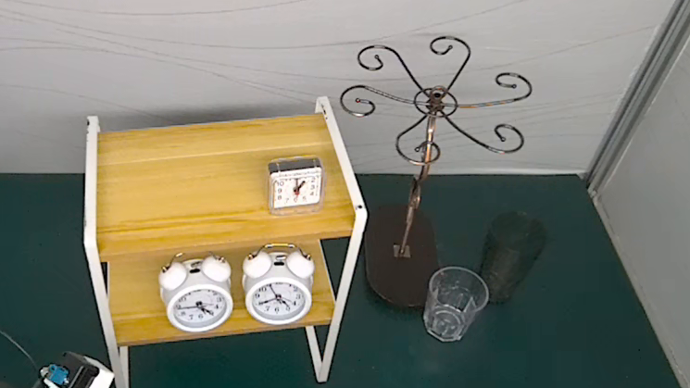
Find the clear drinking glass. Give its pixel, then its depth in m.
(453, 294), 1.037 m
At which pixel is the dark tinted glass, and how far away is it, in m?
(513, 242), 0.985 m
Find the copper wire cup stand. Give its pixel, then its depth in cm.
(401, 239), 109.2 cm
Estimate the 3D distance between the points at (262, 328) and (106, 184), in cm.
25.7
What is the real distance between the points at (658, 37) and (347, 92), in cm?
54.7
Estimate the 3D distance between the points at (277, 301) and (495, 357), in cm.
49.6
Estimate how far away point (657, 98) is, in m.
1.112
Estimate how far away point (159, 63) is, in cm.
105.8
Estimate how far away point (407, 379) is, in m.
0.999
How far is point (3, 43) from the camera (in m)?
1.031
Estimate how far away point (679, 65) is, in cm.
105.0
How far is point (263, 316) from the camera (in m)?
0.834
